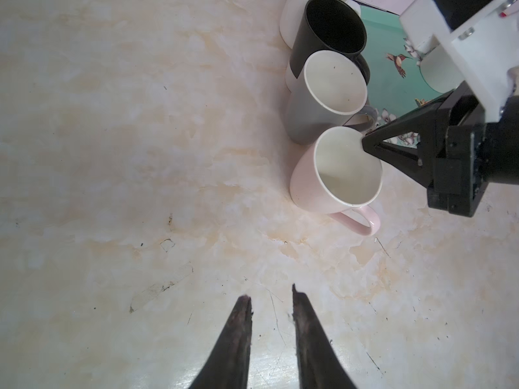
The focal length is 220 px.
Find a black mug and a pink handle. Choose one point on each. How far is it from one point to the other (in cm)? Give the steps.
Black mug: at (330, 30), depth ≈ 31.0 cm
Pink handle: at (365, 211), depth ≈ 22.5 cm
Gap across the image ≈ 23.3 cm
Depth gap = 31.0 - 22.5 = 8.5 cm
Total distance = √(gap across the image² + depth gap²) = √(23.3² + 8.5²) = 24.8 cm
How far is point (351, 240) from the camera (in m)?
0.314
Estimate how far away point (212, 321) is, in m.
0.241
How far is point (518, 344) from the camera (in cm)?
34.6
